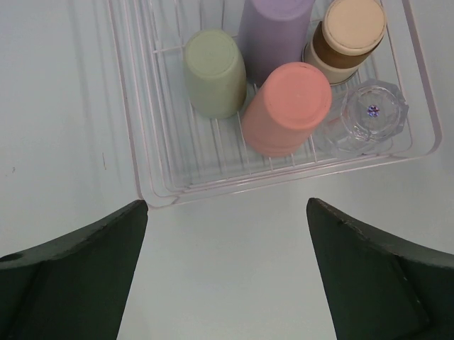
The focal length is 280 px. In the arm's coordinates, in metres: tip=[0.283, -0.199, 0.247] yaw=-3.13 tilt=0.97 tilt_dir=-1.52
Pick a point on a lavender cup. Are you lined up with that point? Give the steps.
Lavender cup: pixel (273, 29)
Where the gripper would land if lowered vertically: (237, 200)
Offset right in the image ≈ 0.039 m
Offset up in the image ≈ 0.159 m
Image right, in the arm's axes = (cos(yaw), sin(yaw)) = (cos(-3.13), sin(-3.13)) = (-1.000, -0.012)
Image up, in the arm's axes = (-sin(yaw), cos(yaw)) = (0.012, -1.000)
Move = offset right × image right + offset up × image up = 0.039 × (-1.000, -0.012) + 0.159 × (0.012, -1.000) = (-0.037, -0.159) m
Target = tip + move = (0.283, -0.199) + (-0.037, -0.159) = (0.246, -0.358) m
Distance to move = √((-0.037)² + (-0.159)²) = 0.163 m
Lined up (within 0.02 m)? 0.163 ≥ 0.02, so no
